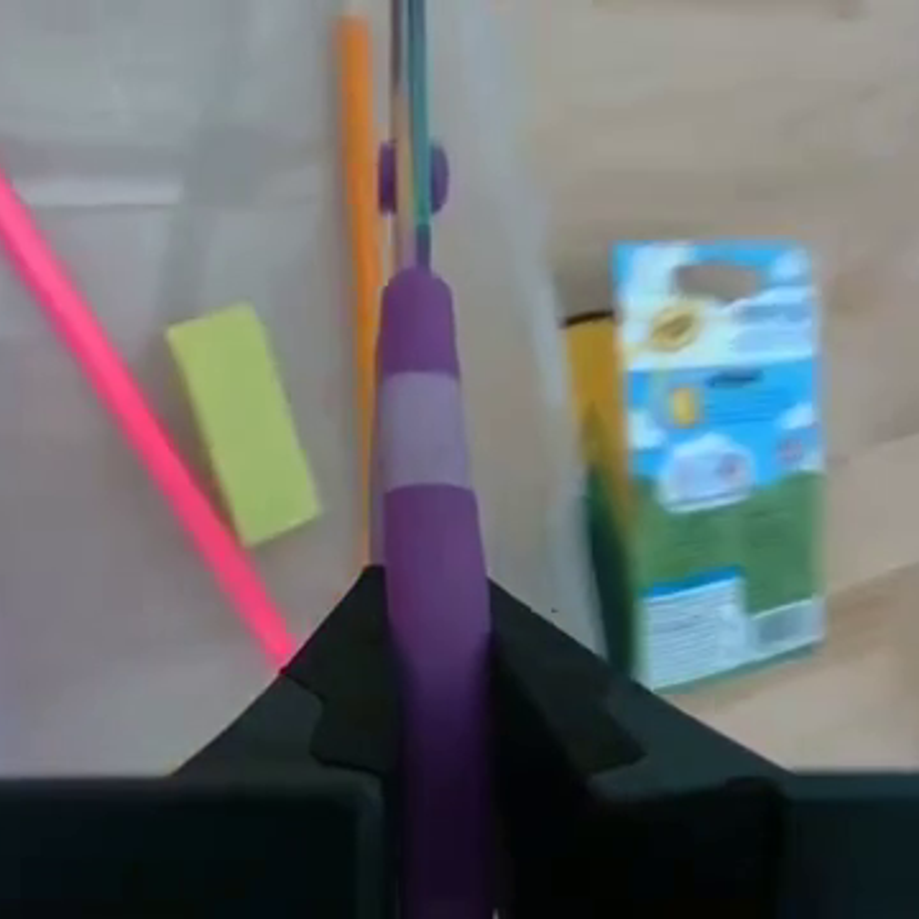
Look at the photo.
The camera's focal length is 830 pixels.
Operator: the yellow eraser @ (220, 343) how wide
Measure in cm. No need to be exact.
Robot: 2cm
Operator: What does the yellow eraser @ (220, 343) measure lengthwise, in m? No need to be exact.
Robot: 0.05m
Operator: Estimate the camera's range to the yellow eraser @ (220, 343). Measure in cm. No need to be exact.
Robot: 17cm
